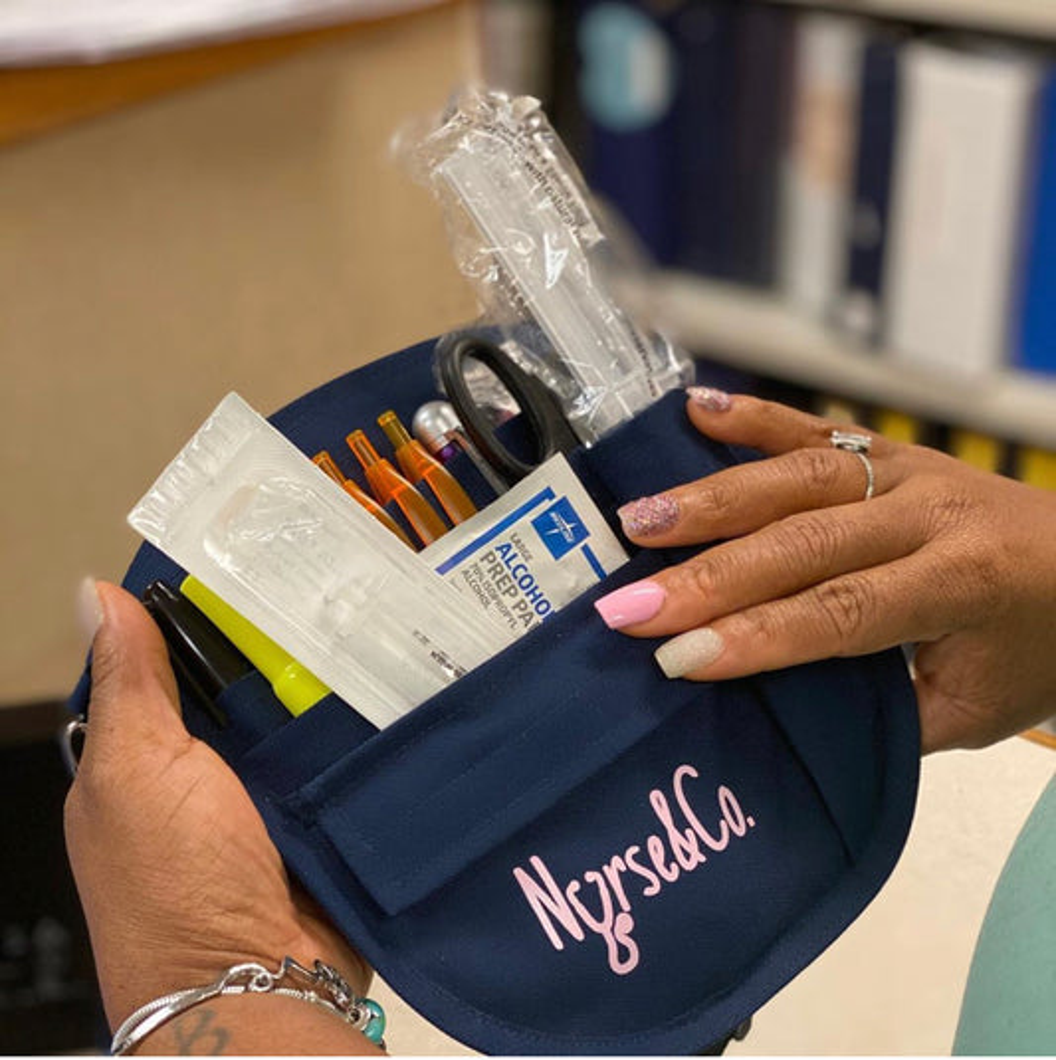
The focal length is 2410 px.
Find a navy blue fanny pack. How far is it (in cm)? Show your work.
Location: (579, 795)
Endpoints: (86, 676), (870, 896)
Size in the image = √((870 - 86)² + (896 - 676)²) = 814 px
Actual size ≈ 22.7 cm
Distance from the camera = focal length × actual size / size in the image = 2410 × 22.7 / 814 = 67.2 cm
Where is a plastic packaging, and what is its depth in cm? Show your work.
Location: (312, 565)
Endpoints: (177, 458), (450, 680)
Size in the image = √((450 - 177)² + (680 - 458)²) = 352 px
Actual size ≈ 9.6 cm
Distance from the camera = focal length × actual size / size in the image = 2410 × 9.6 / 352 = 65.7 cm
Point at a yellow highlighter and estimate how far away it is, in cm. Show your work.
Location: (258, 650)
Endpoints: (185, 579), (317, 702)
Size in the image = √((317 - 185)² + (702 - 579)²) = 180 px
Actual size ≈ 5.0 cm
Distance from the camera = focal length × actual size / size in the image = 2410 × 5.0 / 180 = 66.9 cm
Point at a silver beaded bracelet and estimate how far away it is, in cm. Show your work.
Location: (260, 983)
Endpoints: (117, 1029), (375, 1001)
Size in the image = √((375 - 117)² + (1029 - 1001)²) = 260 px
Actual size ≈ 7.2 cm
Distance from the camera = focal length × actual size / size in the image = 2410 × 7.2 / 260 = 66.7 cm
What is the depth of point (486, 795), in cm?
66.2
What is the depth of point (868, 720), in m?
0.72
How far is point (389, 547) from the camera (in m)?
0.66
